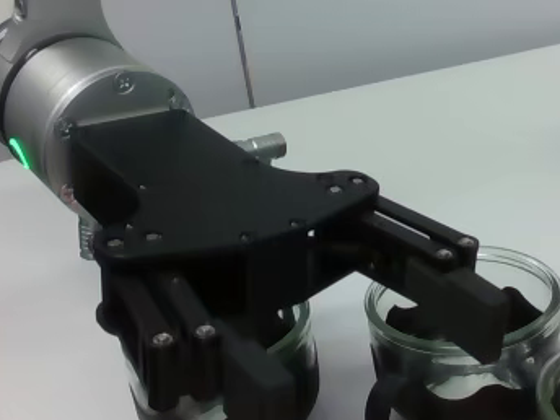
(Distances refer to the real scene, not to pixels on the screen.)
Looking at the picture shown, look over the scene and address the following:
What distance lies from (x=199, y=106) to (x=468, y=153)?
0.294 m

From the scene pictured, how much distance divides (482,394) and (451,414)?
14 millimetres

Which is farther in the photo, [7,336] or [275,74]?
[275,74]

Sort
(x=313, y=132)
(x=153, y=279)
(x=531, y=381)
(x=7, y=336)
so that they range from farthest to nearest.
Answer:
(x=313, y=132)
(x=7, y=336)
(x=531, y=381)
(x=153, y=279)

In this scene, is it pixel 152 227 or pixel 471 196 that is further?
pixel 471 196

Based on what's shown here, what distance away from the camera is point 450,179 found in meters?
0.583

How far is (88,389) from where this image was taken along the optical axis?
1.489ft

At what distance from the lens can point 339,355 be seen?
0.439m

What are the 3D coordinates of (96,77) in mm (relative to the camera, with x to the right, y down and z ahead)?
(-67, -49, 364)

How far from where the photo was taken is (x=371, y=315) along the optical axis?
374 millimetres

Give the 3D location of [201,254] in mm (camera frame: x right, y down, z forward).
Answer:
(-23, 13, 287)

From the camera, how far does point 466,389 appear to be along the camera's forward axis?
354 mm

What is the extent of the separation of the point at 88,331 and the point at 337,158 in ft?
0.708

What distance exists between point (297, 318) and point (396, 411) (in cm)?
5.1

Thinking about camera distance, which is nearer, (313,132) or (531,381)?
(531,381)

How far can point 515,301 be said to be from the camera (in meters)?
0.385

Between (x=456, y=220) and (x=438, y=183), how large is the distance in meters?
0.053

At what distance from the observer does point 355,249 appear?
31.9 centimetres

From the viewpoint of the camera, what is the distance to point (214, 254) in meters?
0.287

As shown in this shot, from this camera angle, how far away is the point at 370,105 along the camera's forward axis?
73.0 cm

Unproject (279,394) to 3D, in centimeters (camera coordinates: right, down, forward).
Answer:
(0.0, 4.6, 24.8)

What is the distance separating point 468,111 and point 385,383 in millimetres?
363

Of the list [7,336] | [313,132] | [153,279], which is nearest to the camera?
[153,279]
